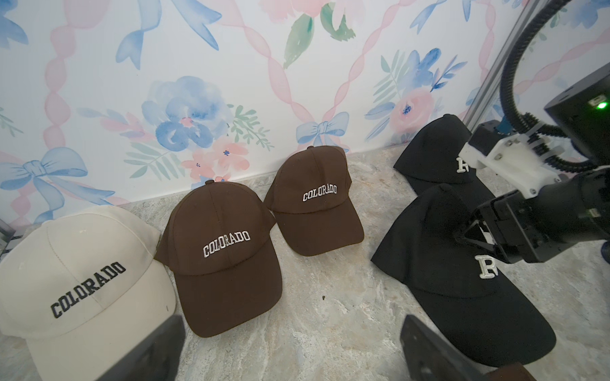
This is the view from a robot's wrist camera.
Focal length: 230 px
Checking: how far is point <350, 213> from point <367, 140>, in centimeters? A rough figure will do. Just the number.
28
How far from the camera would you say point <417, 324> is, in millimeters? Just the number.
85
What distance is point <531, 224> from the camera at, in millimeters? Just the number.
247
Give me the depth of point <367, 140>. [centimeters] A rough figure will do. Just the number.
66
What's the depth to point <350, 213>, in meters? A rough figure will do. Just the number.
0.45
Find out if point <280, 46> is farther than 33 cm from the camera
Yes.
